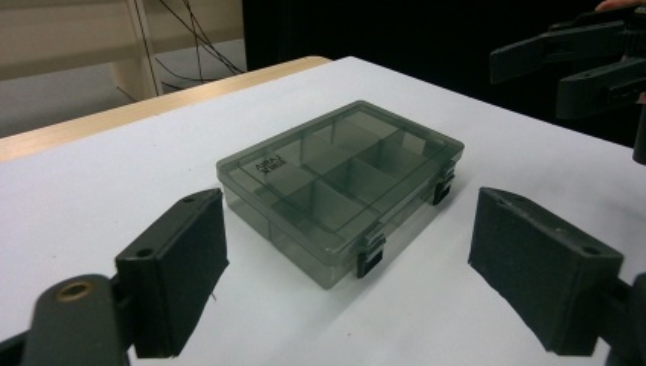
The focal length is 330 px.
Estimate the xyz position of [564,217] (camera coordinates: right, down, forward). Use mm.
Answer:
(236, 34, 318)

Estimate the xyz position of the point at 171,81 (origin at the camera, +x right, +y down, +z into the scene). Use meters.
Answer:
(-0.939, -0.630, 2.054)

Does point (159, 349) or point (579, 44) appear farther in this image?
point (579, 44)

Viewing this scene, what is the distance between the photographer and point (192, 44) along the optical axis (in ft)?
5.407

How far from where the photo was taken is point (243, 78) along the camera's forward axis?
590 millimetres

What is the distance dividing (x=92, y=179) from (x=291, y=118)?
0.235 metres

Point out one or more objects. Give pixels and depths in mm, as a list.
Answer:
- box (343, 179): 301 mm

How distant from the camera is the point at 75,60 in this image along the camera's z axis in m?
1.376

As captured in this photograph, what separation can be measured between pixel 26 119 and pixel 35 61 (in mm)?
562

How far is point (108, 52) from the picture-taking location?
143.8 centimetres

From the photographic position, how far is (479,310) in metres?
0.232

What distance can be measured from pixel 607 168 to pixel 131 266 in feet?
1.665

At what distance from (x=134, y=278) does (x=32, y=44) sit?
67.22 inches

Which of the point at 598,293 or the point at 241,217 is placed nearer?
the point at 598,293

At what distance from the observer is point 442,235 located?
0.288 metres

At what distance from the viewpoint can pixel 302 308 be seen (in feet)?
0.735

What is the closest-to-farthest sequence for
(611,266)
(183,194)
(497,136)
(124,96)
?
(611,266)
(183,194)
(497,136)
(124,96)

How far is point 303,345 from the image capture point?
0.670ft
